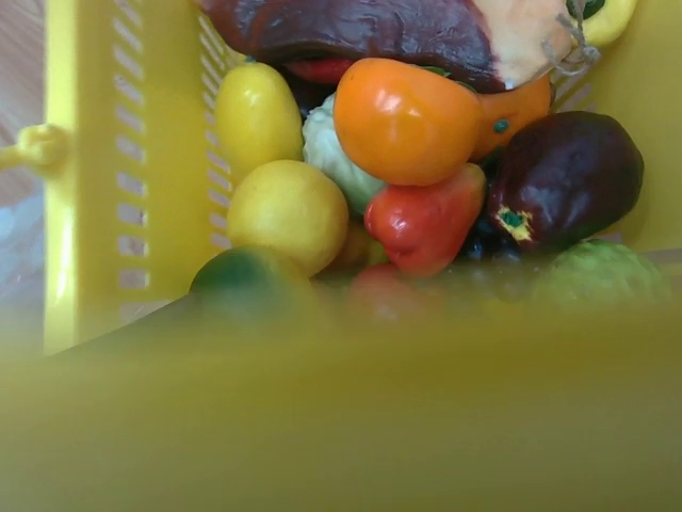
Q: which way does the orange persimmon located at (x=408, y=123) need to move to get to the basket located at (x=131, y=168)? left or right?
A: left
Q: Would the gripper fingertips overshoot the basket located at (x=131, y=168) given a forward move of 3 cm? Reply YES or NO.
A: NO
